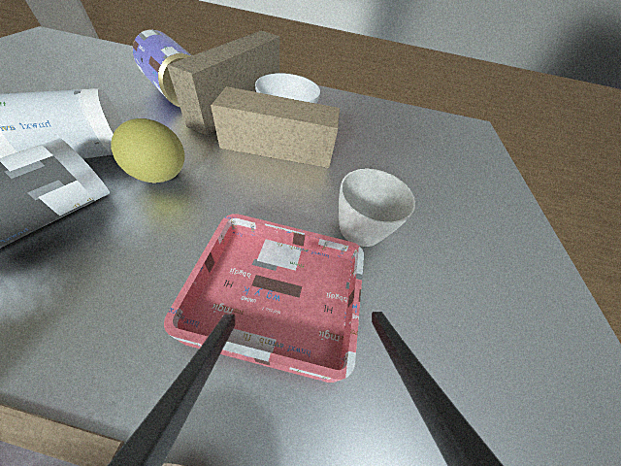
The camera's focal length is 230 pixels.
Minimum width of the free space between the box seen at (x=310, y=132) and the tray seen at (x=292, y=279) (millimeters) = 133
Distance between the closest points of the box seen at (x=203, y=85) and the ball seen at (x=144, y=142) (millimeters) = 64
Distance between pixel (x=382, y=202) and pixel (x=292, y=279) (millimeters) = 137
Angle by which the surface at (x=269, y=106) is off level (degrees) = 0
